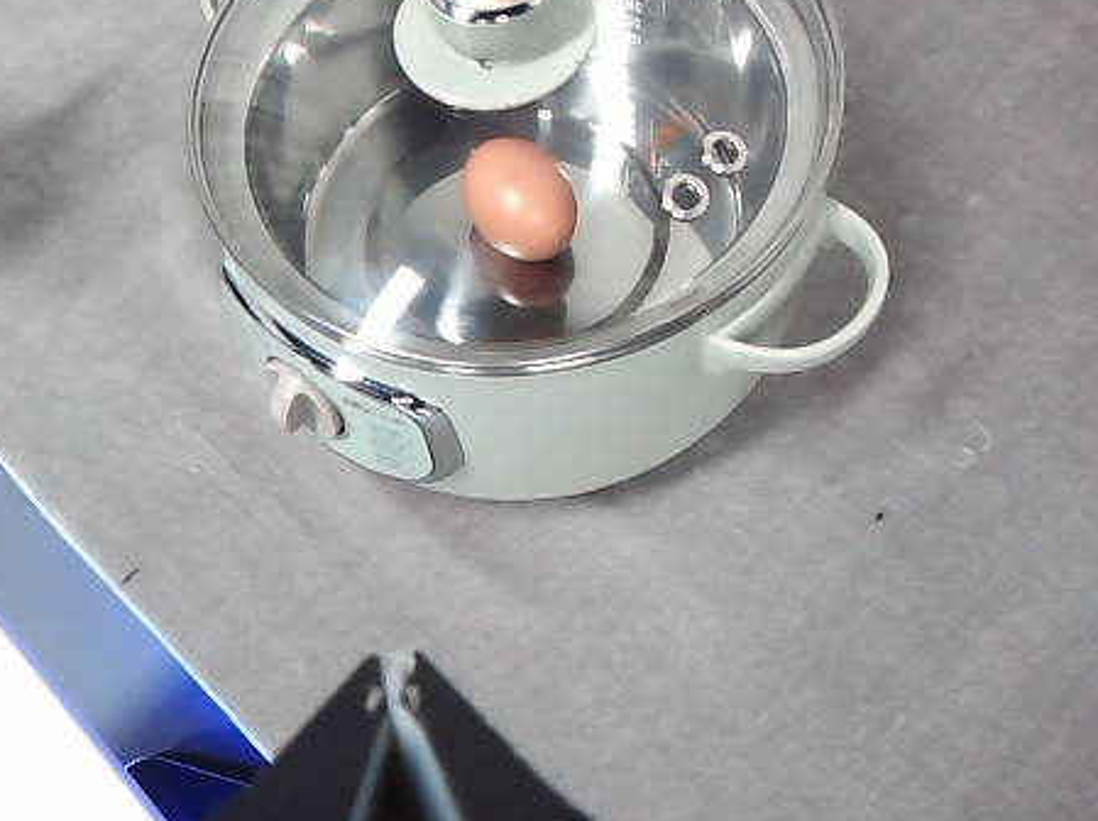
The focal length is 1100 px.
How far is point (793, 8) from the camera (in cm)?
40.8
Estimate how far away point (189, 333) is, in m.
0.551
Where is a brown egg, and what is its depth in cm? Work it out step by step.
Location: (519, 199)
Opposite edges: (490, 140), (549, 258)
Span in the image = sqrt((549 - 490)^2 + (258 - 140)^2) = 132 px
Actual span ≈ 5.6 cm
Depth = focal length * actual span / span in the image = 1100 * 5.6 / 132 = 46.7 cm
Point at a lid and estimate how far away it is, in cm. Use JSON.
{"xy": [634, 32], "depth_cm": 46.6}
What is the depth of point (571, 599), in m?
0.473
